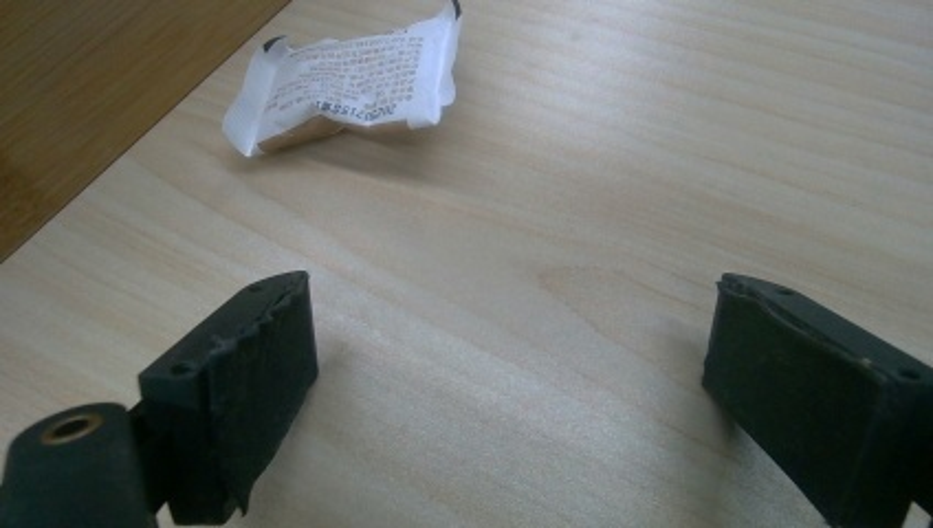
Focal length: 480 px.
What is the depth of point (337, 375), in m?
0.103
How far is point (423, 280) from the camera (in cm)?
11.4
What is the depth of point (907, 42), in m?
0.156
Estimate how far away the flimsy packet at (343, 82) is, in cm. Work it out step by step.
True size ≈ 5.9 cm
Endpoints: (231, 106), (453, 60)
Apparent size = √((453 − 231)² + (106 − 60)²) = 227 px
Distance = focal length × true size / apparent size = 480 × 5.9 / 227 = 12.5 cm
